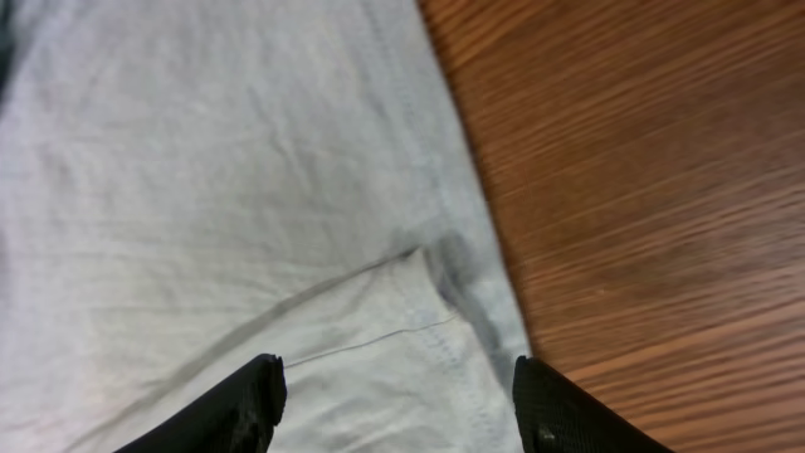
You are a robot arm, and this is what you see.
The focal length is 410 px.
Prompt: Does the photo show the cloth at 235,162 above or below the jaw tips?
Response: above

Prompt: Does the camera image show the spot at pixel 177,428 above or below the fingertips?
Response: below

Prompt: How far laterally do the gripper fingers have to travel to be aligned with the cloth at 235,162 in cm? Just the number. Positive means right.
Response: -6.9

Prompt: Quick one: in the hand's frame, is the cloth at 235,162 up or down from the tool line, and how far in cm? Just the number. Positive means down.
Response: -2.4

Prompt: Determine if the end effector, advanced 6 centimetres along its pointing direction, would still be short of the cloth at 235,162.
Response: yes

